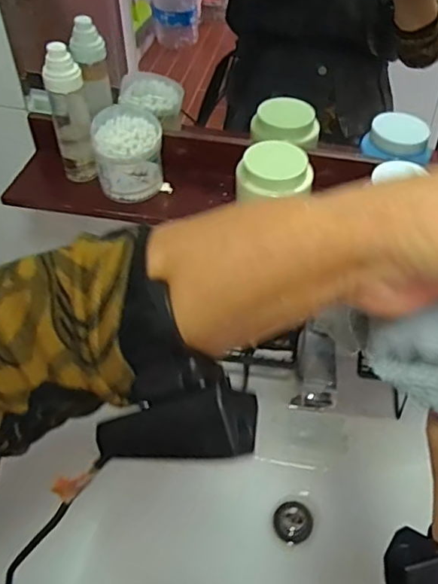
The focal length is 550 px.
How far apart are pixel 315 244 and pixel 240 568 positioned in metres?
0.714

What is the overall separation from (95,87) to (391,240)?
1.715ft

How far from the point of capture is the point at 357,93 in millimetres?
1048

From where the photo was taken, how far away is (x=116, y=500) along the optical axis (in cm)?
74.7

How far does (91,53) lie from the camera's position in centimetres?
60.6

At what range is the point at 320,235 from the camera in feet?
0.721

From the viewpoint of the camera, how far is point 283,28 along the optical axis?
99.7 centimetres

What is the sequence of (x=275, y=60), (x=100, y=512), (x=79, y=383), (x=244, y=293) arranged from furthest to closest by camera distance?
(x=275, y=60) → (x=100, y=512) → (x=79, y=383) → (x=244, y=293)

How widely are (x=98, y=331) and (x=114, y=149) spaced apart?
0.386m

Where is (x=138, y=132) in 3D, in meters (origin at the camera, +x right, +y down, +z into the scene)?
(-0.084, -0.174, 0.592)

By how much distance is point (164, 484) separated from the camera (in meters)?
0.795

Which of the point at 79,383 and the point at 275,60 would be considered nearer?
the point at 79,383

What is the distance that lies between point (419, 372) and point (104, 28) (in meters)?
2.367

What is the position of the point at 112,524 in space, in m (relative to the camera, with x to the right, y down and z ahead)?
(-0.121, 0.275, 0.742)

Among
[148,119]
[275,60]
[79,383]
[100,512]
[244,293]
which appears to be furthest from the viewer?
[275,60]

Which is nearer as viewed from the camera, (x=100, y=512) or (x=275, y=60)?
(x=100, y=512)

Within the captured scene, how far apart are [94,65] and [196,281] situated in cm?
48.0

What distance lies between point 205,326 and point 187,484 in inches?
24.39

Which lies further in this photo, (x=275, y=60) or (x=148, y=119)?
(x=275, y=60)

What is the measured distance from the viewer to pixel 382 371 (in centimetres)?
31.5

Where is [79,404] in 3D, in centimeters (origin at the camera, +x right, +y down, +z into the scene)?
(-6.2, 4.9, 27.7)

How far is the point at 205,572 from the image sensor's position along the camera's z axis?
79.9 centimetres

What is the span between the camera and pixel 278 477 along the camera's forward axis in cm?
87.7
